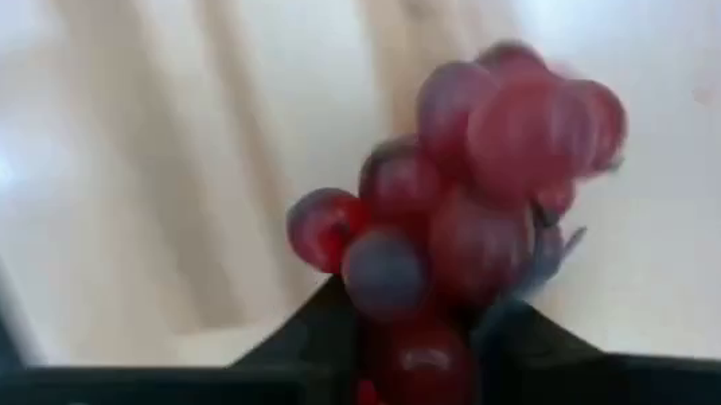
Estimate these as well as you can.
- which is nearer, the surface at (682, 128) or the grapes at (484, 217)
[A] the grapes at (484, 217)
[B] the surface at (682, 128)
- [A] the grapes at (484, 217)
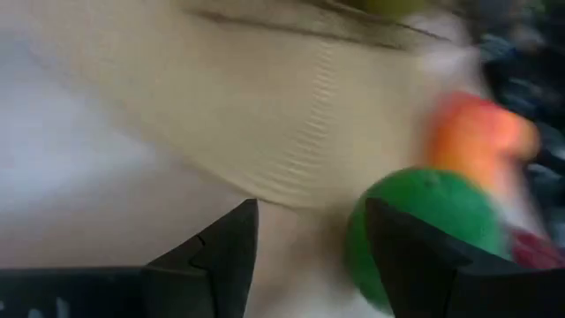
- which is nearer, the surface at (448, 25) or the lime at (441, 201)
[A] the surface at (448, 25)
[B] the lime at (441, 201)
- [B] the lime at (441, 201)
